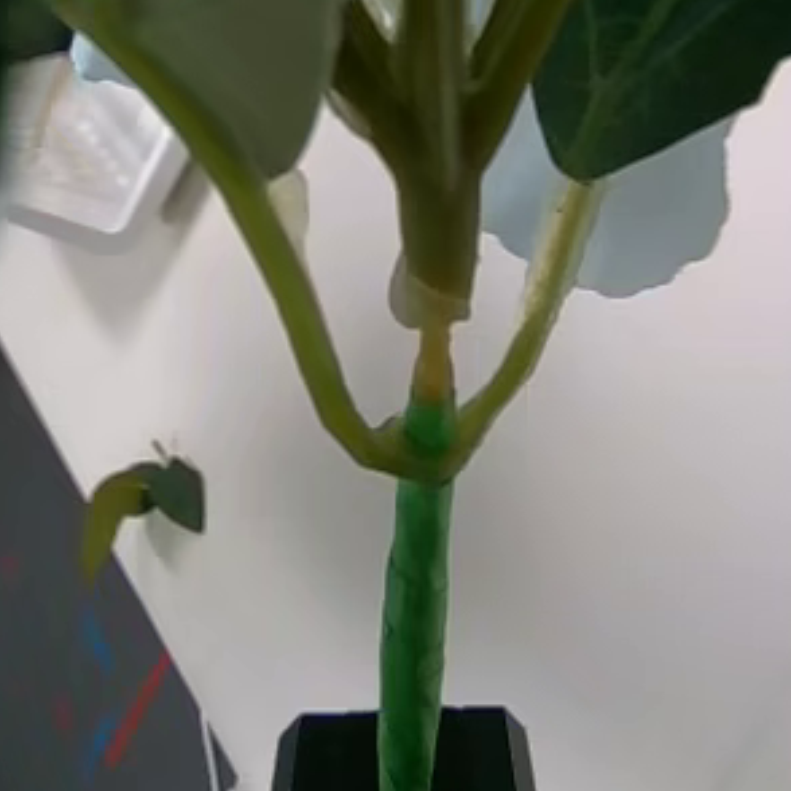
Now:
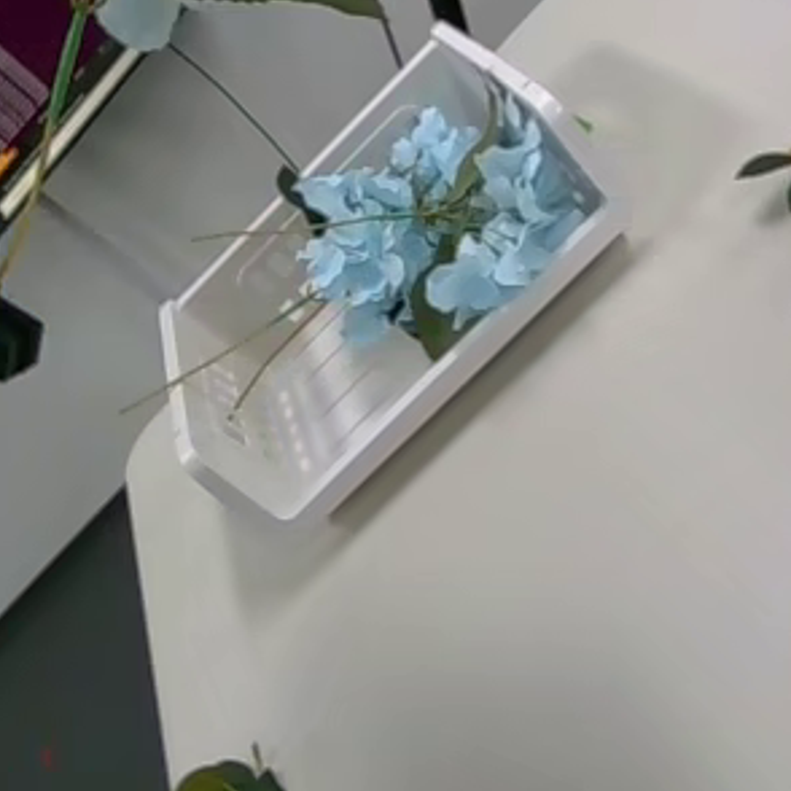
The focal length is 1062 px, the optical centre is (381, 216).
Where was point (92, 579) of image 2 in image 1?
out of view
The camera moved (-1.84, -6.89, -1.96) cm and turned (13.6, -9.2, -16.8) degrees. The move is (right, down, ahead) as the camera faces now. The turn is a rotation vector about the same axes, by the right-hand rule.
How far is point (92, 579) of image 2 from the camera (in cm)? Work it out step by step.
In image 1: out of view, so can't triangulate
Depth ≈ 263.7 cm
